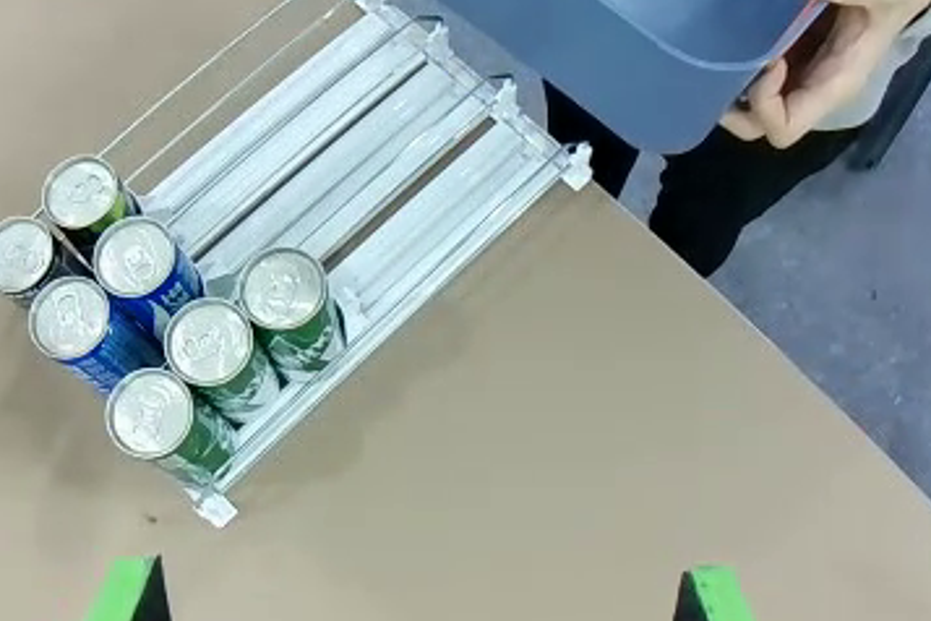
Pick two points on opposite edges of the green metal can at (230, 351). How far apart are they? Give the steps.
Physical size ≈ 4.6 cm
Endpoints: (195, 387), (252, 330)
Size in pixels = √((252 - 195)² + (387 - 330)²) = 81 px
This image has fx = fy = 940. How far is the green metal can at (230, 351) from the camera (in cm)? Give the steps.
Distance = focal length × physical size / size in pixels = 940 × 4.6 / 81 = 53.4 cm
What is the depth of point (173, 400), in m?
0.516
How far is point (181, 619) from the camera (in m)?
0.617
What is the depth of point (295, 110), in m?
0.720
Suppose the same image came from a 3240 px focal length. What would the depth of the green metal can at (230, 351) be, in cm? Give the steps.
Distance = focal length × physical size / size in pixels = 3240 × 4.6 / 81 = 184.0 cm
